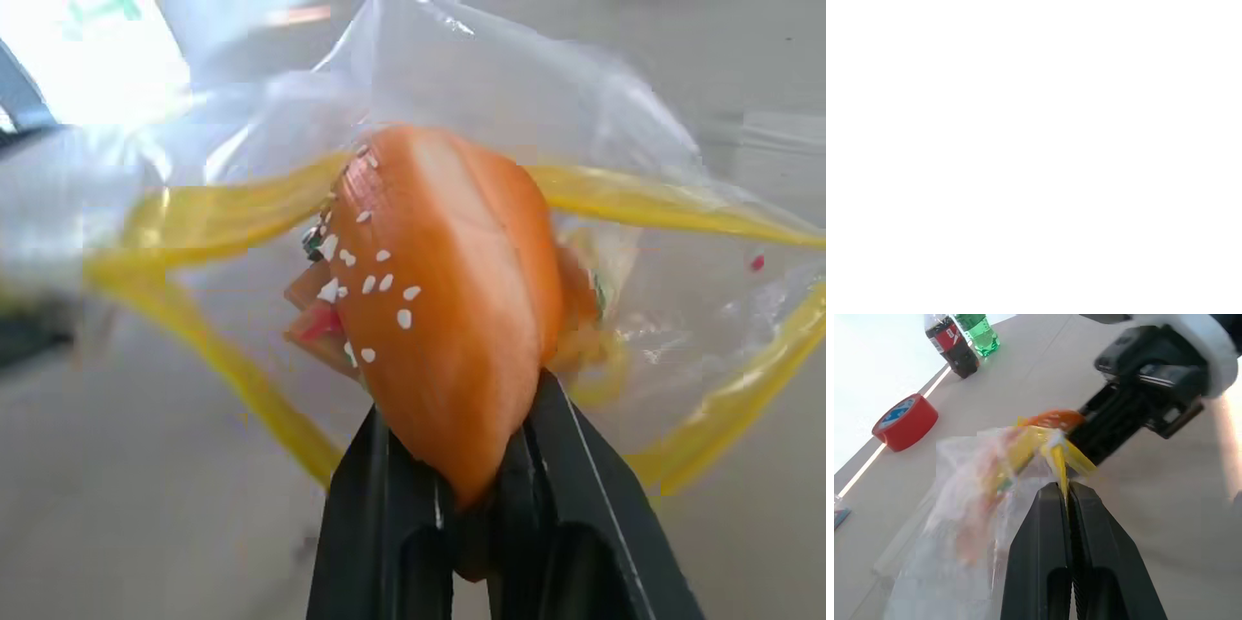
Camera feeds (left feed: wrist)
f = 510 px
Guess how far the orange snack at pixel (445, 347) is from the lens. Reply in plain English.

It's about 6.0 centimetres away.

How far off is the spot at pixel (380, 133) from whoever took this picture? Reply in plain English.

I'd estimate 7.8 centimetres.

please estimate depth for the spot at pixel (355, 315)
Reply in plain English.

It's 6.6 centimetres away.

